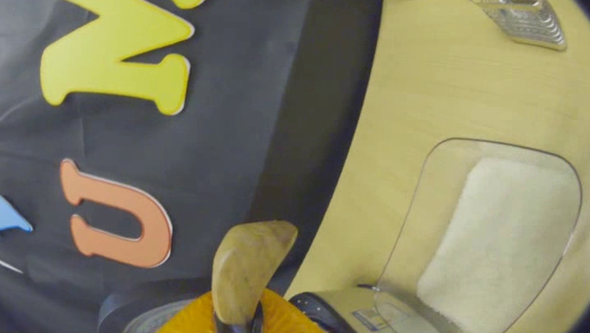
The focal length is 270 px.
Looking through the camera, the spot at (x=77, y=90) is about 34.6 cm away.
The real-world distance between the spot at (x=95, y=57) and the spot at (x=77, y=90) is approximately 8.0 cm.
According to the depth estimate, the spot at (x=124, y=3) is 29.4 cm from the camera.
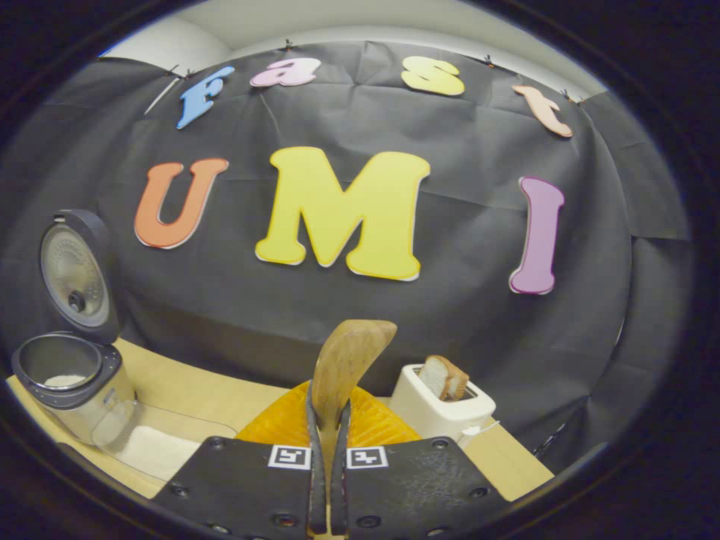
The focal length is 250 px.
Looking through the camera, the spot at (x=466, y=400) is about 33.2 cm away.
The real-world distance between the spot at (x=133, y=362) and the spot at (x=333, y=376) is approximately 69.9 cm.
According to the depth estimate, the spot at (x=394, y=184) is 49.2 cm from the camera.
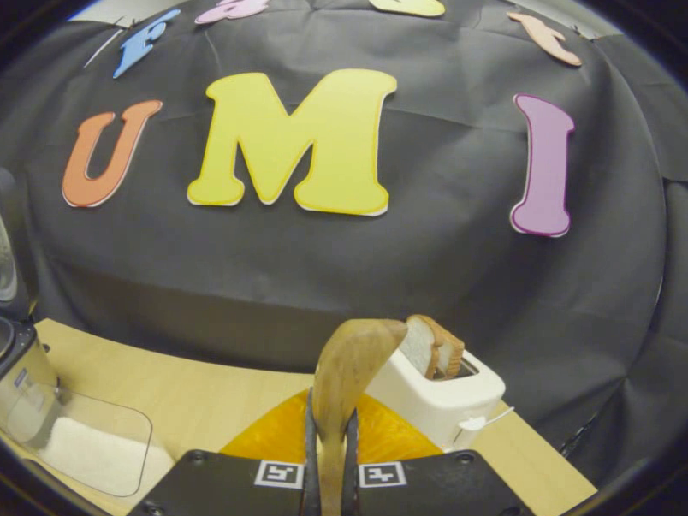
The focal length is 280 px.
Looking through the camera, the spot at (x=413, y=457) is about 7.0 cm away.
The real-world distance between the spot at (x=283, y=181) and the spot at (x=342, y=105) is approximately 18.2 cm.
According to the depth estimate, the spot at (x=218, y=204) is 44.9 cm from the camera.
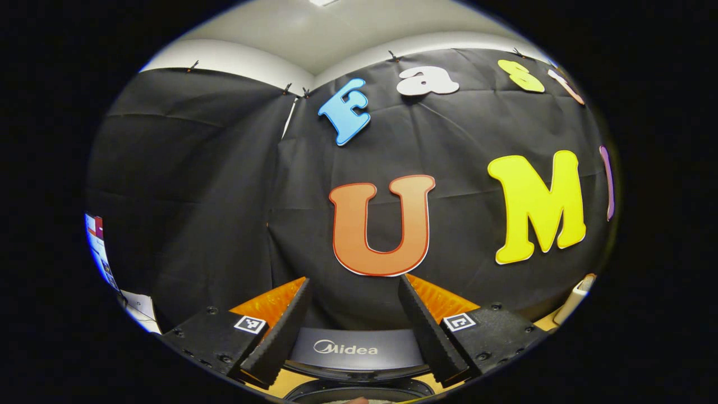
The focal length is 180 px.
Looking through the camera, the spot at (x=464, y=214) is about 36.2 cm away.
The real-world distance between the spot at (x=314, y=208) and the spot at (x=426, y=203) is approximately 34.2 cm.
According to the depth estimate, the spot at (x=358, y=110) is 59.6 cm from the camera.
